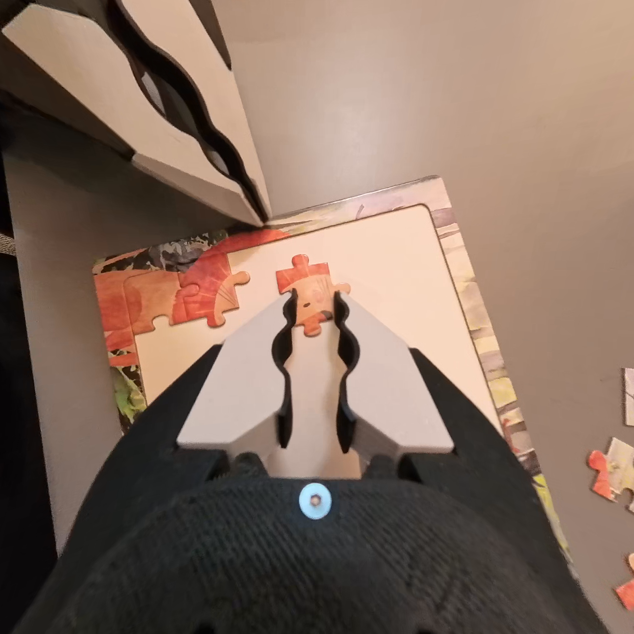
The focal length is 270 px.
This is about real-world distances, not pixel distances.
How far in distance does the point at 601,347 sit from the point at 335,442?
16.2 centimetres

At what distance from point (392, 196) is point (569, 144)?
11.7 cm

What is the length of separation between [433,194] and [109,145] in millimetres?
164

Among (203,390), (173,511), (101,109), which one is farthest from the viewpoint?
(101,109)

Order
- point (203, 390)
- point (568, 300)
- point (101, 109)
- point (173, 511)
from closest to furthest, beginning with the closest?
point (173, 511) < point (203, 390) < point (101, 109) < point (568, 300)

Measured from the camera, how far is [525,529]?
50 mm

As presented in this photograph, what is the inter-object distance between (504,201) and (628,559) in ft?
0.674

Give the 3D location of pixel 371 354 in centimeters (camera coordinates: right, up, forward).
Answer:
(1.9, -1.3, 9.1)

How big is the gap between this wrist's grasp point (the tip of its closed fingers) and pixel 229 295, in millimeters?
52

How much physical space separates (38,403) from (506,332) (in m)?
0.271

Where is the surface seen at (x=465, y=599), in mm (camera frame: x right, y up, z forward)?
(22, -42, 39)

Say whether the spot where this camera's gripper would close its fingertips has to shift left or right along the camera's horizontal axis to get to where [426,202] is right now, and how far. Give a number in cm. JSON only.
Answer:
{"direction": "right", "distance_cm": 6.7}

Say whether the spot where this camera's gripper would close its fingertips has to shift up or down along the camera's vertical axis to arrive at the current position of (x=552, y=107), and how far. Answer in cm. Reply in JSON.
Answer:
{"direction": "up", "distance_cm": 12.0}

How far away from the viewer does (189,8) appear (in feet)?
0.342

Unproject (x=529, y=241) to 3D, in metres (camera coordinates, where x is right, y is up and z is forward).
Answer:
(0.129, 0.046, 0.161)

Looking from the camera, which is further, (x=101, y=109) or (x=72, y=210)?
(x=72, y=210)

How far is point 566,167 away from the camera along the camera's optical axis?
16.6 centimetres

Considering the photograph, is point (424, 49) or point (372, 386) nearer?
point (372, 386)

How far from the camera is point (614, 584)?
0.454ft

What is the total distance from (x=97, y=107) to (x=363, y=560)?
0.154 m

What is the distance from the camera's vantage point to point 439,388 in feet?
0.257

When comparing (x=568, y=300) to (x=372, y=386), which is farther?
(x=568, y=300)

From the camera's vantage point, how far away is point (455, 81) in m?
0.173

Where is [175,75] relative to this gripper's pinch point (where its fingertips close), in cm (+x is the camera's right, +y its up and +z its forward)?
(-5.9, 8.6, -4.2)

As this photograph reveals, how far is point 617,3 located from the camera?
0.578 feet

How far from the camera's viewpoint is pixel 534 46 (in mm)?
175

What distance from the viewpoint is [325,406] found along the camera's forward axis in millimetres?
150
